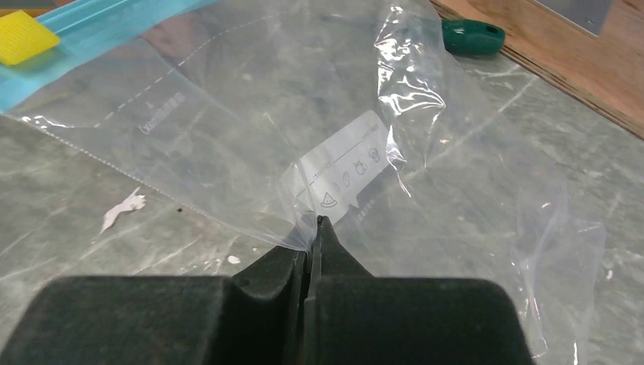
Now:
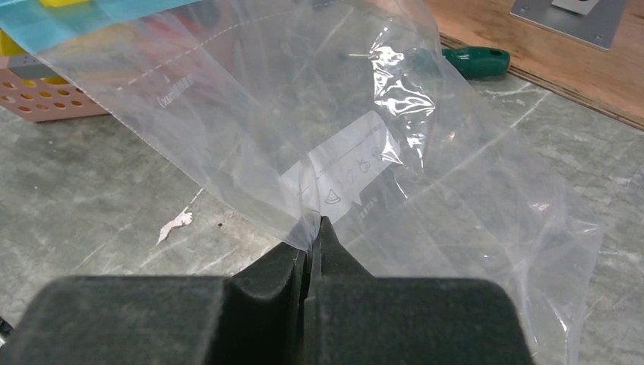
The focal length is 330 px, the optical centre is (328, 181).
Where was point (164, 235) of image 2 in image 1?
[110, 221]
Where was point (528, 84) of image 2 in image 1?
[518, 67]
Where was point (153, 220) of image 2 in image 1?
[94, 203]
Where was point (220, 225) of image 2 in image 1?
[180, 211]
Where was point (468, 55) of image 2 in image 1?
[463, 30]
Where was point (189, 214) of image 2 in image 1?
[141, 197]
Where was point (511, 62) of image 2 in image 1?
[505, 41]
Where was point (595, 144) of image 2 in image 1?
[575, 135]
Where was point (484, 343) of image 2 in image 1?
on the gripper
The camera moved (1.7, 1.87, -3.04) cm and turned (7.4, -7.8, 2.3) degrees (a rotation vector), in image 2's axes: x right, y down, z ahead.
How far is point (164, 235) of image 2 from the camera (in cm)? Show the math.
Match in image 1: (110, 221)
Lens distortion: small
Without the rotation = (110, 221) rotated by (-7.4, 7.8, -2.3) degrees = (168, 268)
Shift in y = 268 − 235 = 33 px
Pixels from centre = 268 − 181 = 87 px
Depth = (focal length × move down − pixels from centre × move ahead) / shift = (330 × 1.87 − 87 × (-3.04)) / 33 = (617.1 − (-264.48)) / 33 = 881.58 / 33 = 26.7 cm
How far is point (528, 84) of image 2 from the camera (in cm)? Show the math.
Match in image 1: (518, 67)
Lens distortion: small
Without the rotation = (518, 67) rotated by (-7.4, 7.8, -2.3) degrees = (570, 96)
Shift in x = 570 − 528 = 42 px
Pixels from centre = 570 − 328 = 242 px
Depth = (focal length × move right − pixels from centre × move ahead) / shift = (330 × 1.7 − 242 × (-3.04)) / 42 = (561 − (-735.68)) / 42 = 1296.68 / 42 = 30.9 cm
